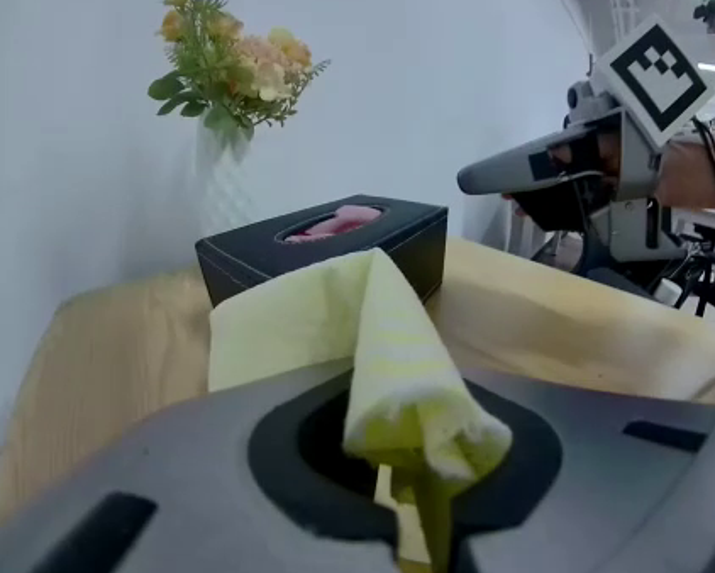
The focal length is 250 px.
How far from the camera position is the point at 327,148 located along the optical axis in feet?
1.588

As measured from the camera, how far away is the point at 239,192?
24.7 centimetres

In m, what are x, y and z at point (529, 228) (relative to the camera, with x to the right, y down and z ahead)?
(0.887, -0.273, 1.120)

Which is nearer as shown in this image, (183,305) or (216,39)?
(216,39)

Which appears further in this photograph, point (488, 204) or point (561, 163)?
point (488, 204)

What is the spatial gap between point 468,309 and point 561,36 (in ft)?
7.519

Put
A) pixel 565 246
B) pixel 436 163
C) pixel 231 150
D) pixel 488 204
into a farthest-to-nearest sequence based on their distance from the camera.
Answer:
pixel 565 246, pixel 488 204, pixel 436 163, pixel 231 150

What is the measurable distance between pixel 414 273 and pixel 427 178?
0.573m

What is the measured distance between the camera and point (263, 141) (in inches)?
16.11

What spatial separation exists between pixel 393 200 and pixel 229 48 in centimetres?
22.7

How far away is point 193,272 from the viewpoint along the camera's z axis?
34.8 cm

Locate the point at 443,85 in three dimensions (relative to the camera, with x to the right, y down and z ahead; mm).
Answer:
(243, -584, 574)

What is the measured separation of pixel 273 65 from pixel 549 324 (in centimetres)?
37.7

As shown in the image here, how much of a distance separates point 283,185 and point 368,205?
0.286 m

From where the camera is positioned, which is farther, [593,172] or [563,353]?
[563,353]

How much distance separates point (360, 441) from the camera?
0.076 m

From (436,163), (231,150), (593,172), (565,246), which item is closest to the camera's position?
(593,172)

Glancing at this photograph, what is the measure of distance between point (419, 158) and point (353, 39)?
1.166 feet

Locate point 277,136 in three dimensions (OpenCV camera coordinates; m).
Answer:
(-0.158, -0.271, 0.417)

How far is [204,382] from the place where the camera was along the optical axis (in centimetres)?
19.4

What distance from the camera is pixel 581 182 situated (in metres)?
0.143

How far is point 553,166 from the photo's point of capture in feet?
0.422

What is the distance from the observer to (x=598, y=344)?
182 mm
